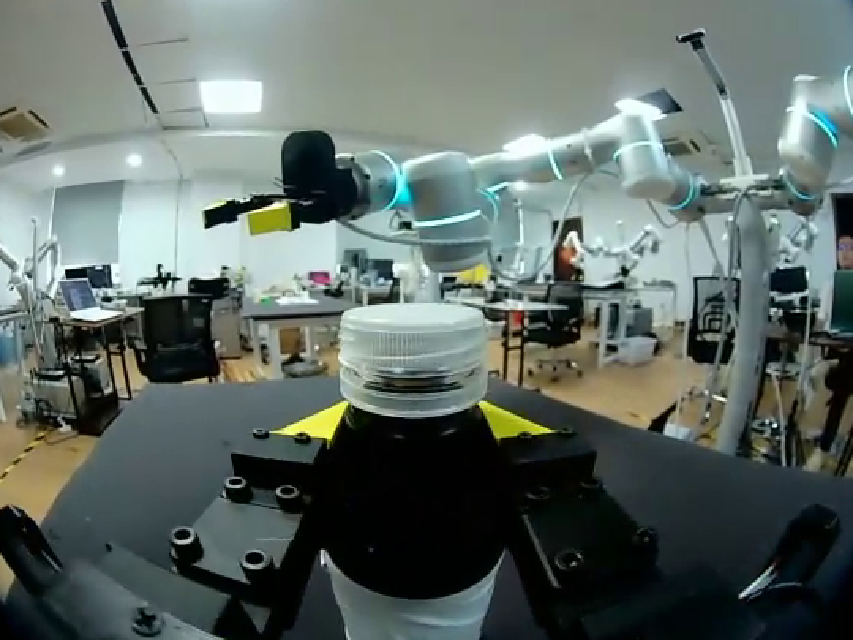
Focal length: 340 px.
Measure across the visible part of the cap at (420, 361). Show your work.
Physical size: about 4.3 cm
Edges: (338, 361), (485, 361)
Apparent size = 485 - 338 = 147 px
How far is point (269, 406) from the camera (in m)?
0.449
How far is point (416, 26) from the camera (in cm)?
141.9
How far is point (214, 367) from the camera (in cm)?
132.4
